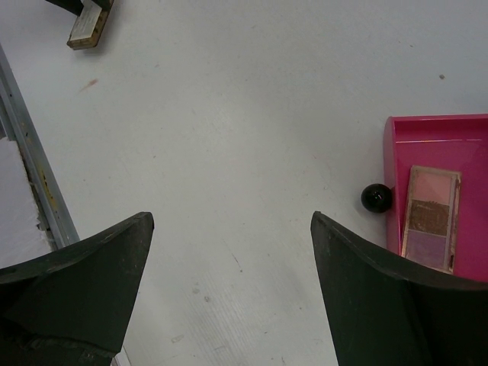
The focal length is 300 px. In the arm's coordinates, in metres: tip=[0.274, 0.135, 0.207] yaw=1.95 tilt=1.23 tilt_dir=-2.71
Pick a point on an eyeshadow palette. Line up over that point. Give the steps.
Eyeshadow palette: at (431, 221)
Spot straight below the gripper: (265, 260)
Error right in the image ≈ 0.166 m
Error up in the image ≈ 0.033 m
Image right, in the arm's axes = (cos(yaw), sin(yaw)) = (cos(1.95), sin(1.95)) = (-0.370, 0.929)
Image up, in the arm's axes = (-sin(yaw), cos(yaw)) = (-0.929, -0.370)
Move = error right * image right + error up * image up = 0.166 * (-0.370, 0.929) + 0.033 * (-0.929, -0.370) = (-0.092, 0.142) m
New position = tip + move = (0.274, 0.135) + (-0.092, 0.142) = (0.182, 0.277) m
Distance to move = sqrt((-0.092)^2 + 0.142^2) = 0.169 m
Already lined up (within 0.02 m)? 0.169 >= 0.02, so no
